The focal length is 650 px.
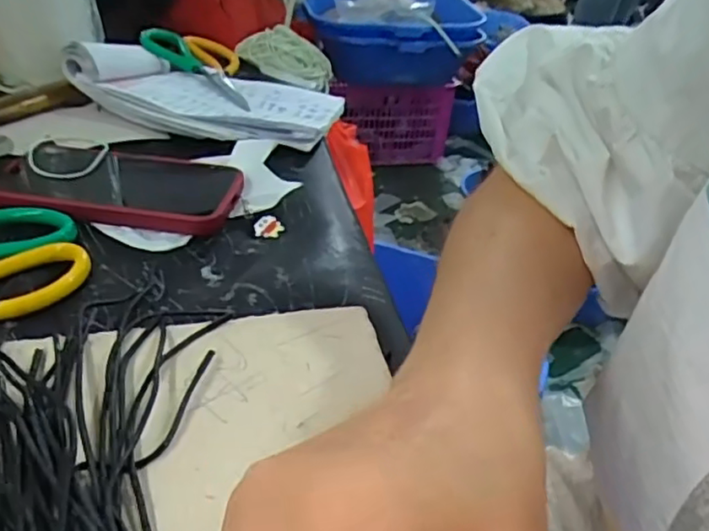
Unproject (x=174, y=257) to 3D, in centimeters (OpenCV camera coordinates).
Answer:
(-11.7, -0.5, 41.9)

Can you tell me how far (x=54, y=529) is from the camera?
0.228m

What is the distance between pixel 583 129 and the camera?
0.286 m

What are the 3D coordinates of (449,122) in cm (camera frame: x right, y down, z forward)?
(36.8, -55.5, 250.3)

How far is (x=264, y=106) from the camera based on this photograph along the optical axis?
2.031ft

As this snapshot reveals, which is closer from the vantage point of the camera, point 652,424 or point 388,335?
point 652,424

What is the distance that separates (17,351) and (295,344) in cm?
13.2

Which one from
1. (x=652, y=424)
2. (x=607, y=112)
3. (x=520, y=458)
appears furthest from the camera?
(x=607, y=112)

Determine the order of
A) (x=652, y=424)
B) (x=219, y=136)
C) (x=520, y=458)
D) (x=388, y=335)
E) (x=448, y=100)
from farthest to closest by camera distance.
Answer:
(x=448, y=100) → (x=219, y=136) → (x=388, y=335) → (x=652, y=424) → (x=520, y=458)

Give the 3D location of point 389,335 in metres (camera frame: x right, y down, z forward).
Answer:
(0.020, 0.040, 0.370)

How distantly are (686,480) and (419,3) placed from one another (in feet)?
6.613

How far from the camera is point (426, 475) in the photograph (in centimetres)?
14.3

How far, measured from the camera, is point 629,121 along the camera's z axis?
26.8cm

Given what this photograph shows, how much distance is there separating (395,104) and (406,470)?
230.8 centimetres

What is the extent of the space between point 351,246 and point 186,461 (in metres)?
0.214

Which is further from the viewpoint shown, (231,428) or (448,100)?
(448,100)

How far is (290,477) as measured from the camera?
0.142 m

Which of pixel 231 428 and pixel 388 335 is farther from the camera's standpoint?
pixel 388 335

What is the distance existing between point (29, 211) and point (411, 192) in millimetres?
1880

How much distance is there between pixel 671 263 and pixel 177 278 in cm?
28.0

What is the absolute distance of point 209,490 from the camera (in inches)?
10.03

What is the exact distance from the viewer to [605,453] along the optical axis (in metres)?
0.285

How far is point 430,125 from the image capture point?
2445 mm
